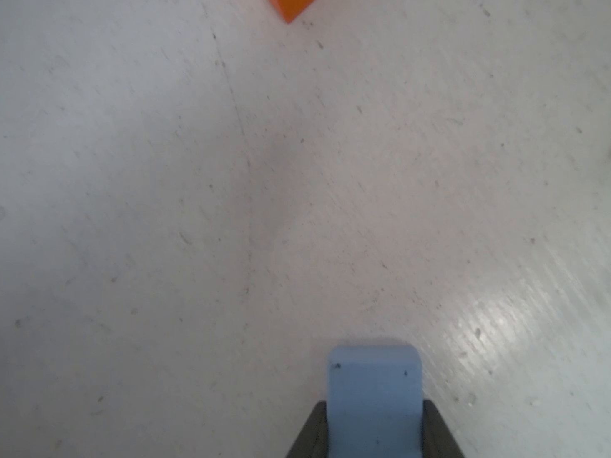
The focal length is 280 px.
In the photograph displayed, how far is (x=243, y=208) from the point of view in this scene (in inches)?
3.87

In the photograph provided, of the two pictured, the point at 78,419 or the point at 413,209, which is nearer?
the point at 413,209

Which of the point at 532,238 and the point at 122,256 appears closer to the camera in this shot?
the point at 532,238

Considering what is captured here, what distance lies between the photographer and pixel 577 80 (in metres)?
0.075

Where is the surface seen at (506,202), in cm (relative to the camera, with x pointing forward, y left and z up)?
(7.8, -6.3, 0.8)

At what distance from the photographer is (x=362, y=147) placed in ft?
0.295

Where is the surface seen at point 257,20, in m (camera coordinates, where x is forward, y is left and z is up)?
(0.100, 0.014, 0.063)

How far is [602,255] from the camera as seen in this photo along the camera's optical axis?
70 mm

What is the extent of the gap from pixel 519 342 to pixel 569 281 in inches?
0.93

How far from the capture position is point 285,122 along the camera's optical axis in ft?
0.316

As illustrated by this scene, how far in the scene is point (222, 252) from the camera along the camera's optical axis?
99mm

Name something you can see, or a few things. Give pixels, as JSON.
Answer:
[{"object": "light blue block", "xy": [373, 375]}]

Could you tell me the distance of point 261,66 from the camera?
99 mm

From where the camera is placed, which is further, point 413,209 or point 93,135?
point 93,135

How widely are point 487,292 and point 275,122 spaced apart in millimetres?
85

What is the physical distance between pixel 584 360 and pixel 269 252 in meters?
0.105

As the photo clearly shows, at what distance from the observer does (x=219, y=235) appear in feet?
0.326

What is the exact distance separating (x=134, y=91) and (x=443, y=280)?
0.385 feet
